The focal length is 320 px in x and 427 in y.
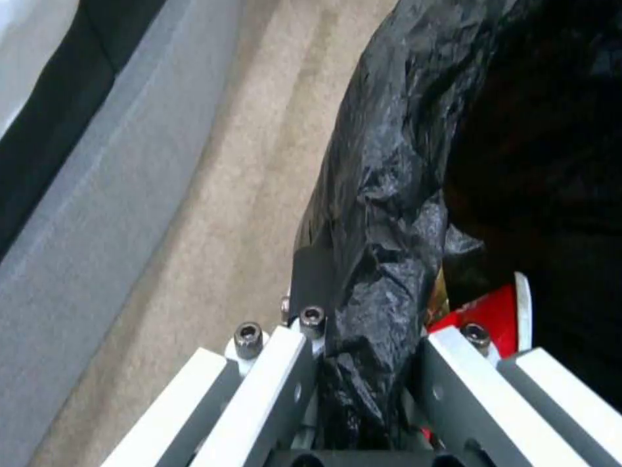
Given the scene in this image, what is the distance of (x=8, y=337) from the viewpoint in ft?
1.086

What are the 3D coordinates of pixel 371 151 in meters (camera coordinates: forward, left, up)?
(0.095, -0.018, 0.018)

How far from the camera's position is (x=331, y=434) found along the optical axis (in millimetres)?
89

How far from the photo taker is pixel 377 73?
0.102m

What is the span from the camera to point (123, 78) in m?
0.413

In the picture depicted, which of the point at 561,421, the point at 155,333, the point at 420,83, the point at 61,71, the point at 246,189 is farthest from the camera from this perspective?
the point at 246,189

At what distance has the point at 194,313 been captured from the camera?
1.601 feet

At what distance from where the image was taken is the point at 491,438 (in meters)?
0.067

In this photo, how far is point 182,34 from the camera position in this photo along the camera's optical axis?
1.612 feet

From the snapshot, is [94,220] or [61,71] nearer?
[61,71]

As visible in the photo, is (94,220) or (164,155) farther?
(164,155)

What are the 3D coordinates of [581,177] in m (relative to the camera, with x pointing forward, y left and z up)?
(0.169, -0.144, 0.022)

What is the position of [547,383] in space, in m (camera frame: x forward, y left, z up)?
(0.073, -0.055, -0.026)

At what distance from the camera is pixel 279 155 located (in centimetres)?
60.8

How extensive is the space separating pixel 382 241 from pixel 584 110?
136 mm

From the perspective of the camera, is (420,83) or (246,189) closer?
(420,83)

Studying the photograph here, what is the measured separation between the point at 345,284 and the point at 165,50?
0.473 metres

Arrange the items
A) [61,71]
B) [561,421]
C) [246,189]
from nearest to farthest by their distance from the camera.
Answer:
[561,421] → [61,71] → [246,189]

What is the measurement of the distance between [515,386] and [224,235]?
502mm

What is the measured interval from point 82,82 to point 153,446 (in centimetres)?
39.2

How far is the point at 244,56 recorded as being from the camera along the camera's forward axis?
0.721m

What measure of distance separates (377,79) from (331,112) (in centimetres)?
57.2

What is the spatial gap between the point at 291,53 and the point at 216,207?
13.34 inches
